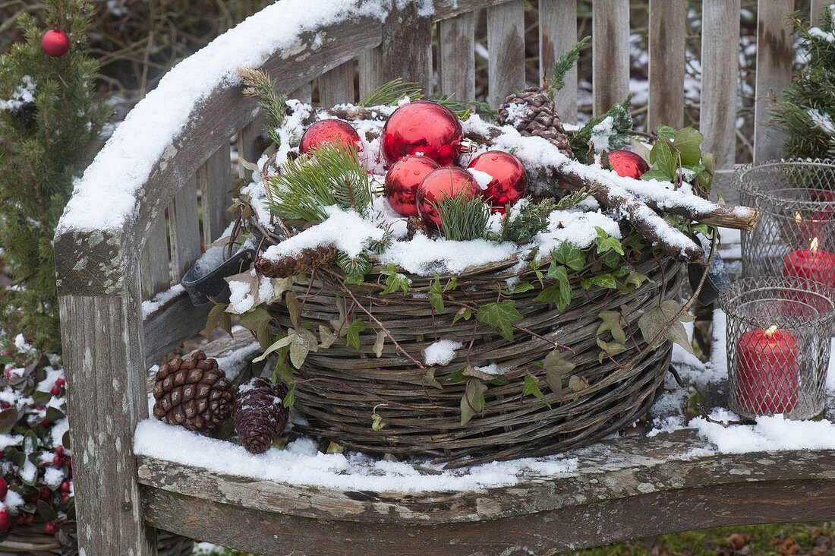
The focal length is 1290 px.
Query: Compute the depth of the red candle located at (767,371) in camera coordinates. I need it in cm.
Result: It's about 135.4 centimetres away.
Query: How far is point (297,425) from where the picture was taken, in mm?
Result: It's roughly 1372 millimetres from the lens.
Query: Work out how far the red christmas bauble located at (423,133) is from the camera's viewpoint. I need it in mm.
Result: Maybe 1291 millimetres.
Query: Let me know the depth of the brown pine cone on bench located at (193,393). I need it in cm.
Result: About 135.1 centimetres.
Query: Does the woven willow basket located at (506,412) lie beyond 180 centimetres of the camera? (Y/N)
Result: N
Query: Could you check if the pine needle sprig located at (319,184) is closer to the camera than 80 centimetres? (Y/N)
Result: N
